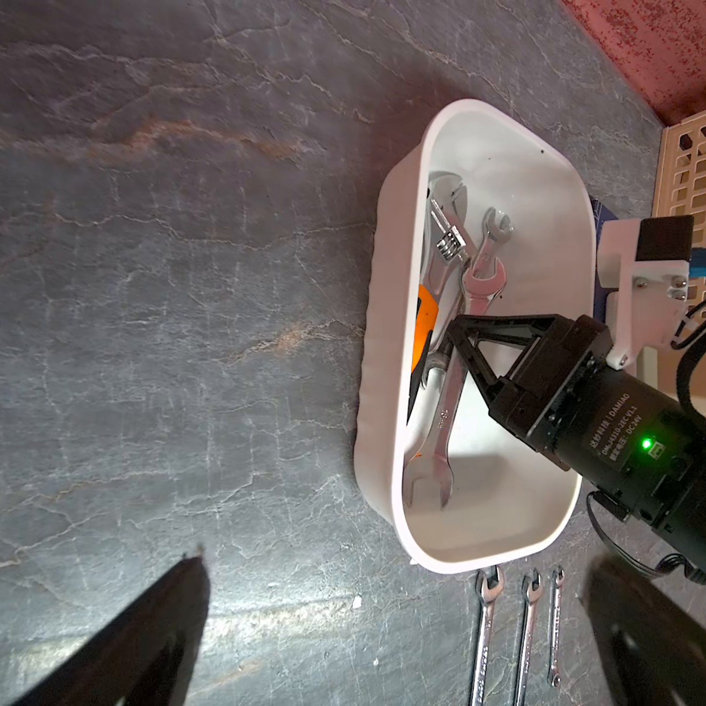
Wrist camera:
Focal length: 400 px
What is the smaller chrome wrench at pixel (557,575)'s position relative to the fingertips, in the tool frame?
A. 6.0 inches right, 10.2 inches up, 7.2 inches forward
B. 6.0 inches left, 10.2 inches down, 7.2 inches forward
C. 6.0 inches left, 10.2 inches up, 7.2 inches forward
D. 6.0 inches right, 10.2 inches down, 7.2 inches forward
D
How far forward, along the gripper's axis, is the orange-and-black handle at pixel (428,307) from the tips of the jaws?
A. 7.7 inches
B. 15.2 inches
A
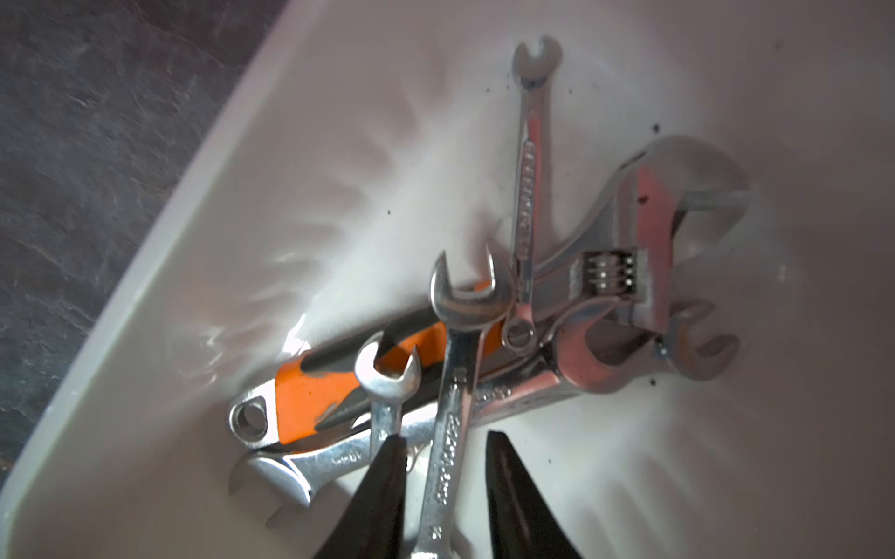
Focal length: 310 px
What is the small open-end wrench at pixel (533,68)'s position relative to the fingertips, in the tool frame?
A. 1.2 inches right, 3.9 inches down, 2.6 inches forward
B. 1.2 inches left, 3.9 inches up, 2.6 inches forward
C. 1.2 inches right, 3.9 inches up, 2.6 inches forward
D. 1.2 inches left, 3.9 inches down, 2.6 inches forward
C
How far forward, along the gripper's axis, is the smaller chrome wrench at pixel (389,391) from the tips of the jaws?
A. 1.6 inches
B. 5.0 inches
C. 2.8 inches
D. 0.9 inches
D
